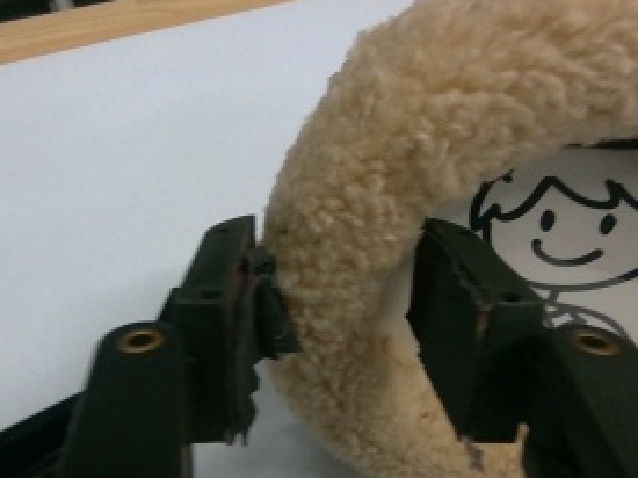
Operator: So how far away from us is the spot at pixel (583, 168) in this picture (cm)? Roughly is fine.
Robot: The spot at pixel (583, 168) sits about 9 cm away.
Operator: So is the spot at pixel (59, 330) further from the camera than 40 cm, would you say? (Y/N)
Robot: N.
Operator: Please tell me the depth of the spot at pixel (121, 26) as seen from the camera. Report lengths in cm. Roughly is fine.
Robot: Looks like 29 cm.
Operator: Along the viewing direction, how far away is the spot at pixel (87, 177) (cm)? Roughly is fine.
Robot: It's 21 cm away.
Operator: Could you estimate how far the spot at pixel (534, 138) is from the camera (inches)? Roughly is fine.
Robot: Looks like 3 in.
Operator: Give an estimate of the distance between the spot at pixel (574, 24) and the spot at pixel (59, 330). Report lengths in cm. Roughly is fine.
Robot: 16 cm or so.
